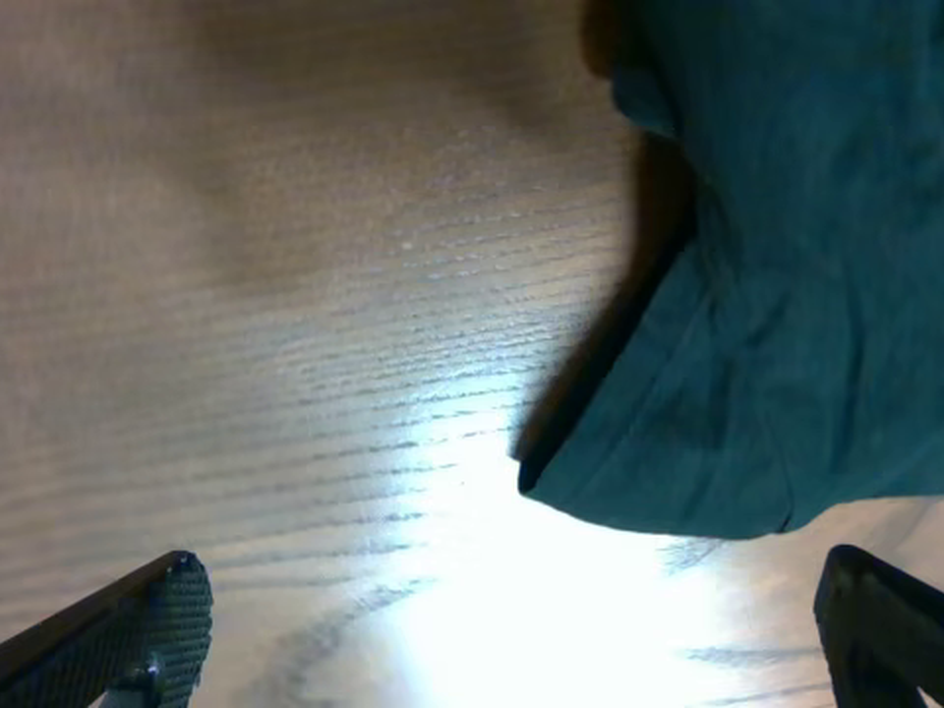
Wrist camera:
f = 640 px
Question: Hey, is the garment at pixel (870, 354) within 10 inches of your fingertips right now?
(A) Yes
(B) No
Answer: (A)

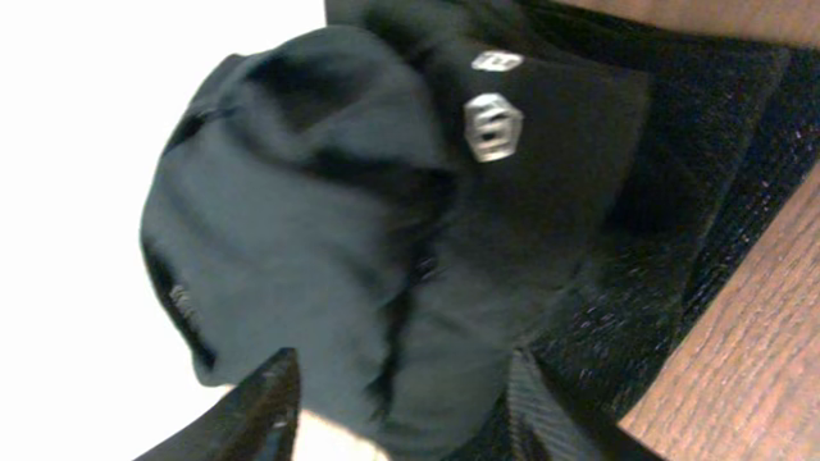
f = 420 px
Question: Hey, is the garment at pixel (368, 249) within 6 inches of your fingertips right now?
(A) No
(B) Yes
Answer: (B)

